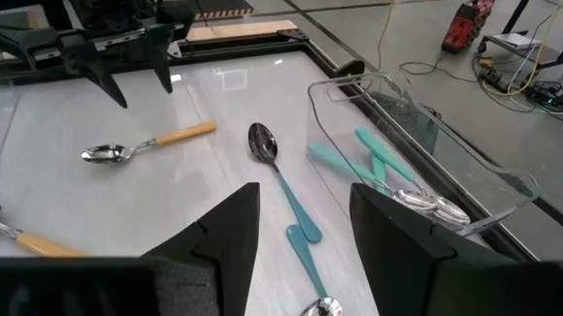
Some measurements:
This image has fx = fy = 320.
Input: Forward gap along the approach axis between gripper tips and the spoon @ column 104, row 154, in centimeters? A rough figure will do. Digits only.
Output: 30
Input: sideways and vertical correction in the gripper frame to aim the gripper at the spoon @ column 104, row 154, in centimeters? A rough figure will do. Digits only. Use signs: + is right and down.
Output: -24, 11
